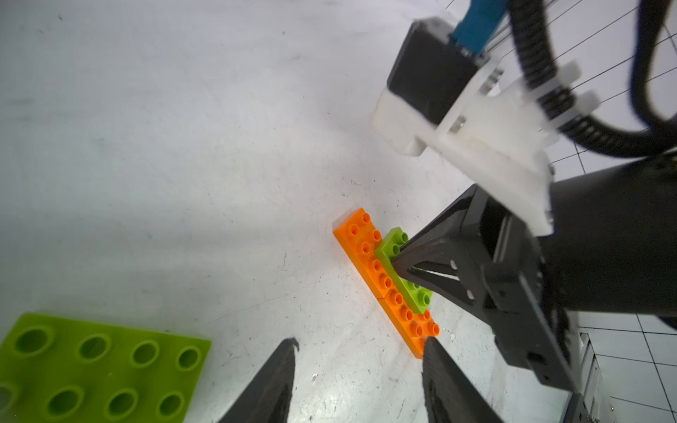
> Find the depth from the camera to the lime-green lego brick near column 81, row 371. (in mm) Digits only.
86
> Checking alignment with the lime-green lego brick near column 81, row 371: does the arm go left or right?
left
